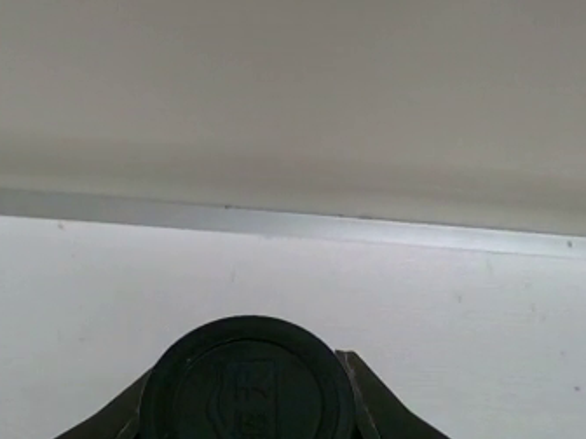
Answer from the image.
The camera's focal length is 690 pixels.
| the spot at (225,131) distance to camera | 414 mm. |
| measured depth of the spot at (129,23) | 350 mm. |
| the spot at (407,368) distance from lens | 379 mm. |
| measured distance the spot at (407,368) to the spot at (122,415) | 295 mm. |
| the spot at (178,2) camera distance | 336 mm. |
| estimated depth of the spot at (379,408) | 105 mm. |
| the spot at (318,401) range from camera | 101 mm. |
| the spot at (379,408) ↔ the spot at (178,2) distance | 275 mm. |
